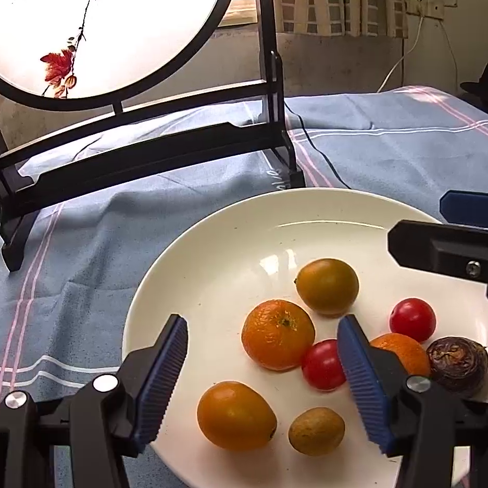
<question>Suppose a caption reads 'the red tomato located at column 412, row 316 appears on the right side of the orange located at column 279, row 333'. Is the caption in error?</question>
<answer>no</answer>
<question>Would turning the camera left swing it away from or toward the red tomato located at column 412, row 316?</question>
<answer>away from</answer>
